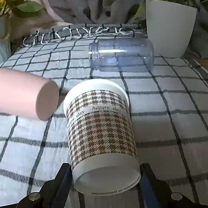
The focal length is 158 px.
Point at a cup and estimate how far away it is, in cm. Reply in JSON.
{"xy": [101, 132], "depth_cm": 10.9}
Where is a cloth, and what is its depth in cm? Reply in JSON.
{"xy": [197, 117], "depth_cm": 20.8}
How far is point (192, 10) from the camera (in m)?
0.255
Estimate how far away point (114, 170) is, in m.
0.098
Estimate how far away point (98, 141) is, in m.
0.105
